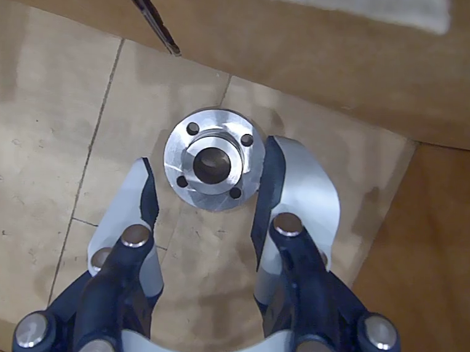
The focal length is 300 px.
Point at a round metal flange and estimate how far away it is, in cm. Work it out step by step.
Pixel: (212, 167)
Edge pixels: (203, 208), (223, 108)
Size in pixels = sqrt((223 - 203)^2 + (208 - 108)^2) = 102 px
True size ≈ 5.6 cm
Distance from the camera = focal length * true size / size in pixels = 300 * 5.6 / 102 = 16.5 cm
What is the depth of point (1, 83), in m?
0.172
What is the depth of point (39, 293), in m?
0.189
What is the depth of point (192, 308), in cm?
18.7
